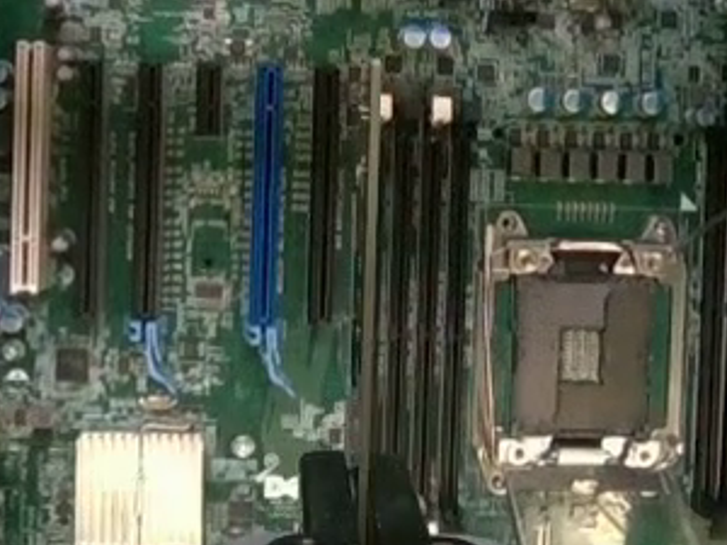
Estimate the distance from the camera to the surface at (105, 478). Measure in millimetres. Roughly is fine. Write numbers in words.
Three hundred thirty-six millimetres.
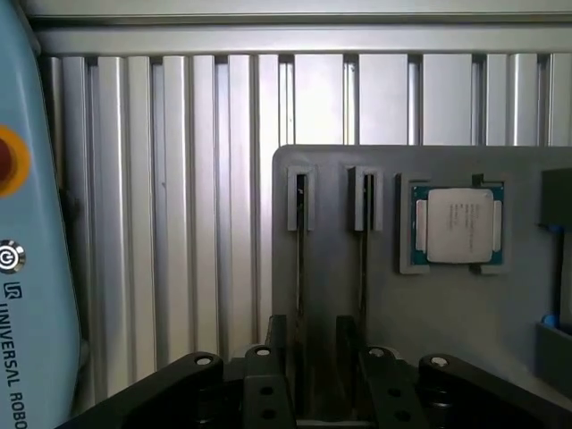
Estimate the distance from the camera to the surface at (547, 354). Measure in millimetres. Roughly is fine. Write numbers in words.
Two hundred four millimetres.
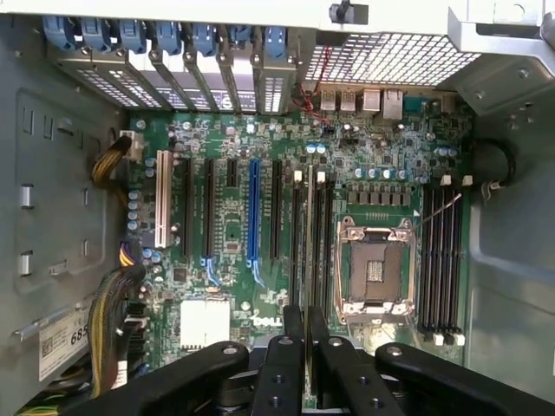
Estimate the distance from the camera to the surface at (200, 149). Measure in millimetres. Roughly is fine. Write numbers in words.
Three hundred fourteen millimetres.
